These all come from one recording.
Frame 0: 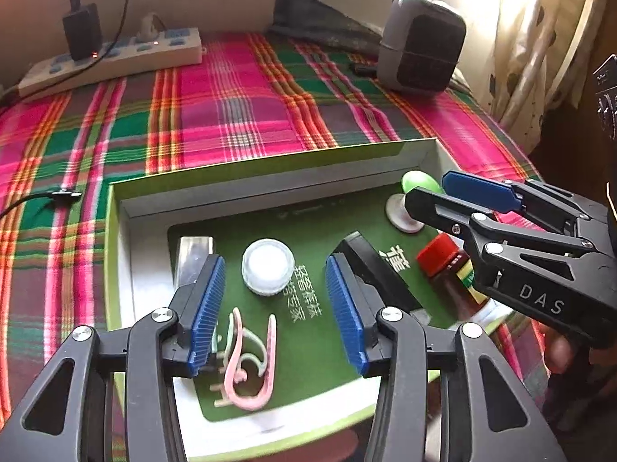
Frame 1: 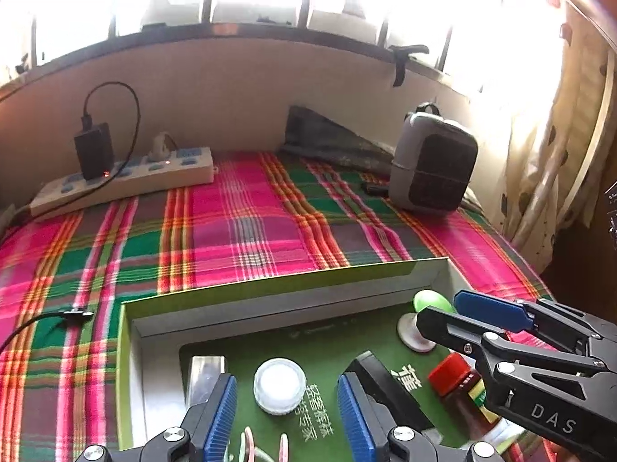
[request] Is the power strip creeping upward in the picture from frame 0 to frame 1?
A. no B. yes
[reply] A
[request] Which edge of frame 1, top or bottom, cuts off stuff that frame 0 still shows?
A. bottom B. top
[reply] A
